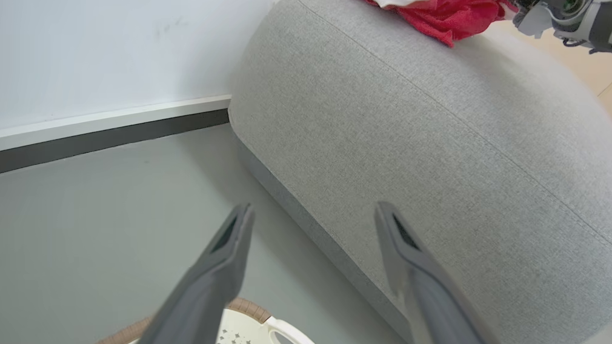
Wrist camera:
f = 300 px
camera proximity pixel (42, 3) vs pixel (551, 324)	pixel (551, 324)
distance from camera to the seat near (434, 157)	302 mm
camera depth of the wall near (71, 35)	371 mm
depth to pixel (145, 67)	468 mm
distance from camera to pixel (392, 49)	344 mm
